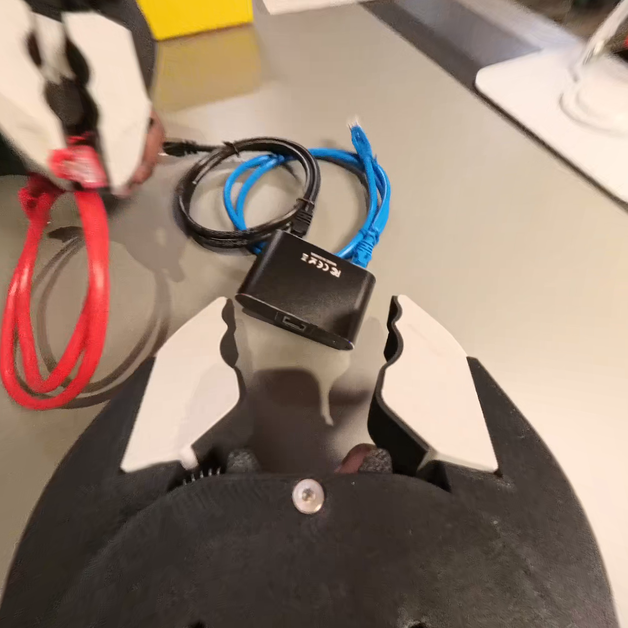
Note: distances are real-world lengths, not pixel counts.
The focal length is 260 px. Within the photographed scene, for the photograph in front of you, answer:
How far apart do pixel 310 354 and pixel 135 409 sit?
110 millimetres

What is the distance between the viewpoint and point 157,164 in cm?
24.9

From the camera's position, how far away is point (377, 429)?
0.074 metres

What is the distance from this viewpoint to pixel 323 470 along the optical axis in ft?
0.471

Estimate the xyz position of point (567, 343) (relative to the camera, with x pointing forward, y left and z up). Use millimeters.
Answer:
(170, -163, -19)

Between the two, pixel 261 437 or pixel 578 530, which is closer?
pixel 578 530

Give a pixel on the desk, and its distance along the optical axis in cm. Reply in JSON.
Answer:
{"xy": [442, 203], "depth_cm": 22.2}

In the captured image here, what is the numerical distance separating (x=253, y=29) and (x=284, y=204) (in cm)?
32.5

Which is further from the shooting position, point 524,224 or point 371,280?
point 524,224

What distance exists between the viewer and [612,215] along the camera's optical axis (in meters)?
0.212

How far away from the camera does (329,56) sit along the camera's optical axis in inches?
12.77

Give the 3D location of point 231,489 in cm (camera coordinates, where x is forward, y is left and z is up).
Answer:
(5.1, 1.6, -3.4)

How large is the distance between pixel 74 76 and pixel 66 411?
0.631 feet

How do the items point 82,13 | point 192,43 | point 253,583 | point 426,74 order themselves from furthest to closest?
1. point 192,43
2. point 426,74
3. point 82,13
4. point 253,583

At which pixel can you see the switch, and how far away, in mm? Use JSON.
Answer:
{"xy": [307, 292], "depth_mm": 156}

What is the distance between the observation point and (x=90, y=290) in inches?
4.40

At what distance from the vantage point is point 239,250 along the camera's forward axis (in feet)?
0.674

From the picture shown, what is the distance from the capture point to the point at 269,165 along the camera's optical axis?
23.4 centimetres

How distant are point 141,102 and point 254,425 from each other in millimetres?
182
